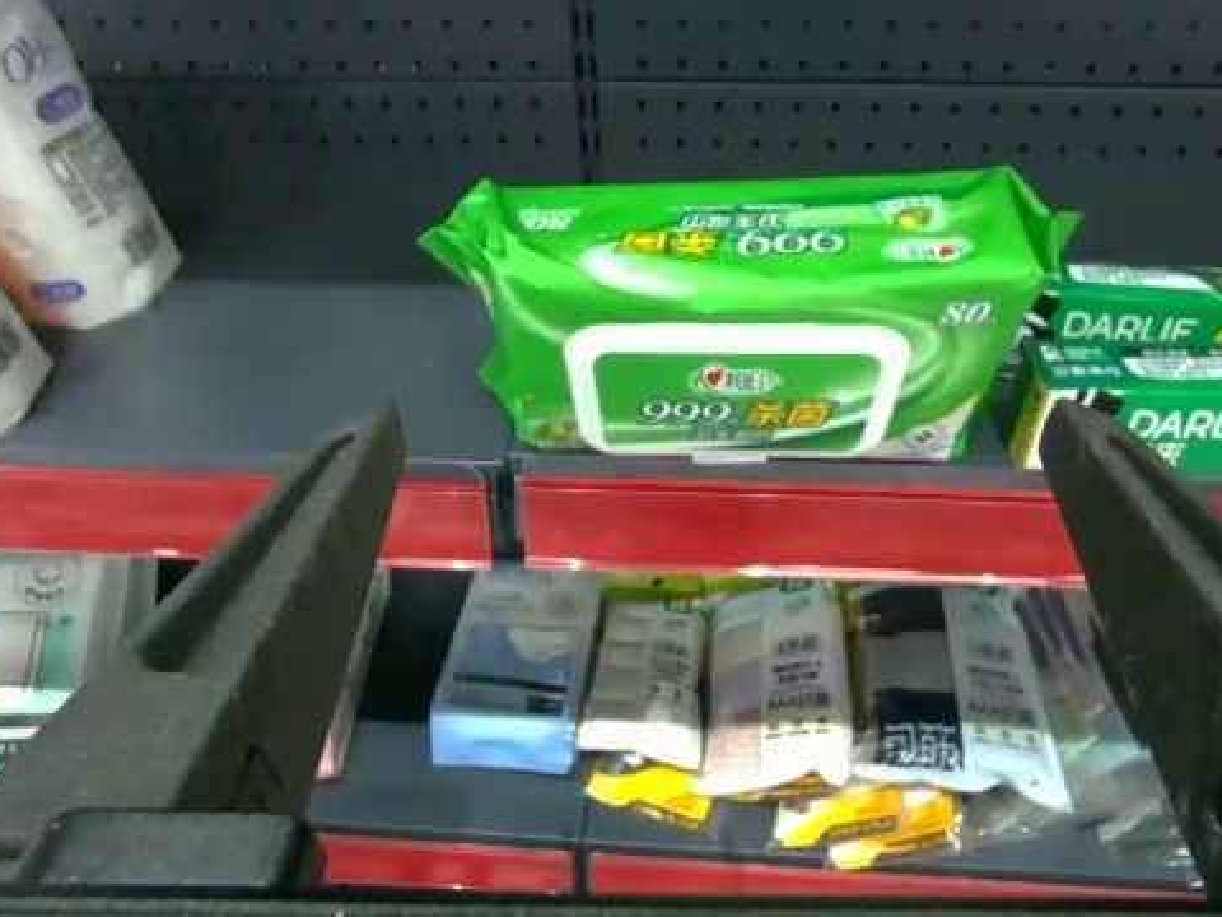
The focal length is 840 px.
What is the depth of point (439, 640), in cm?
75.8
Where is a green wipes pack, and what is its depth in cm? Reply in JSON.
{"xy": [731, 322], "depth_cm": 28.0}
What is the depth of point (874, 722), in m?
0.622
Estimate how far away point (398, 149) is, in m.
0.551
